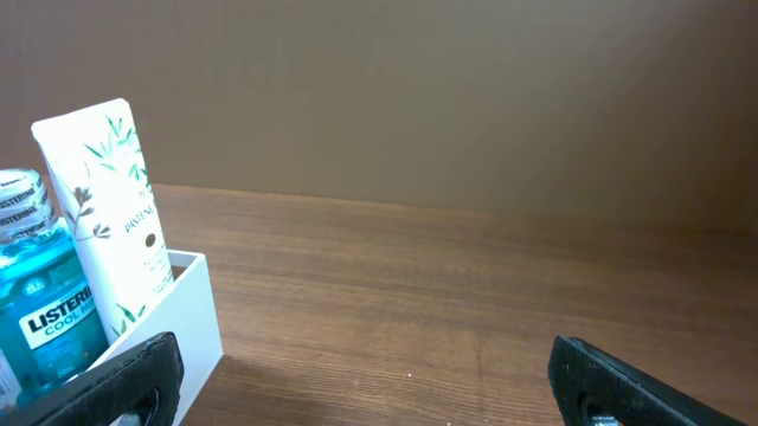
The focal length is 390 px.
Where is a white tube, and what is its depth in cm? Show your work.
Position in the image: (88, 141)
Edges: (73, 232), (153, 203)
Apparent size = √((153 - 73)² + (232 - 203)²) = 85 px
Actual size ≈ 4.8 cm
Distance = focal length · actual size / apparent size = 390 · 4.8 / 85 = 22.0 cm
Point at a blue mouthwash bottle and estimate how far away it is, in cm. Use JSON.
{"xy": [53, 342], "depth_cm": 23.8}
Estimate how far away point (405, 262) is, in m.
0.47
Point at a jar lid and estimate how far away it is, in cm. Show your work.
Position in the image: (27, 212)
Edges: (27, 169), (27, 236)
Apparent size = 236 - 169 = 67 px
Actual size ≈ 3.8 cm
Distance = focal length · actual size / apparent size = 390 · 3.8 / 67 = 22.1 cm
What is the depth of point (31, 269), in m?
0.22
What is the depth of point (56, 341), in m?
0.24
